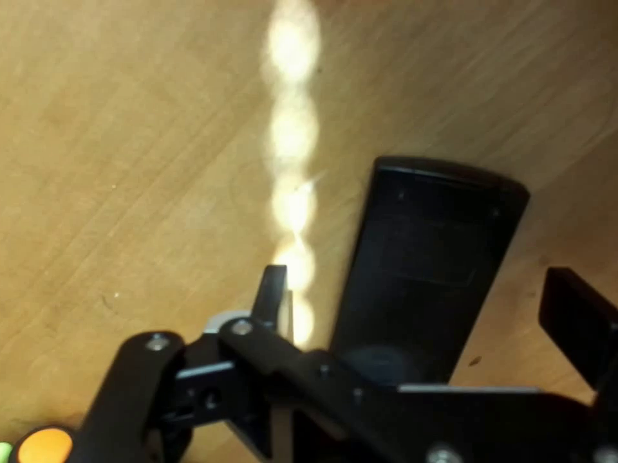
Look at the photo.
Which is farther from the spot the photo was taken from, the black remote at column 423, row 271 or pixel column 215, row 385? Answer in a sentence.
Between the black remote at column 423, row 271 and pixel column 215, row 385, the greater distance from the camera belongs to the black remote at column 423, row 271.
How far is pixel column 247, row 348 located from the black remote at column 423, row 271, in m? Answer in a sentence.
As the crow flies, pixel column 247, row 348 to the black remote at column 423, row 271 is 0.080 m.
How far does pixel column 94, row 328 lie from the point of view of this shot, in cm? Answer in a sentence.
The estimated depth of pixel column 94, row 328 from the camera is 19.6 cm.
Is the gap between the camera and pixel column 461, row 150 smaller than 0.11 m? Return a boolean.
false
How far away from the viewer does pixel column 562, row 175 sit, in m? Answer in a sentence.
The distance between the lens and pixel column 562, row 175 is 0.156 m.
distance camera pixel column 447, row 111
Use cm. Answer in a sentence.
Relative to the camera, pixel column 447, row 111 sits at a depth of 14.8 cm.
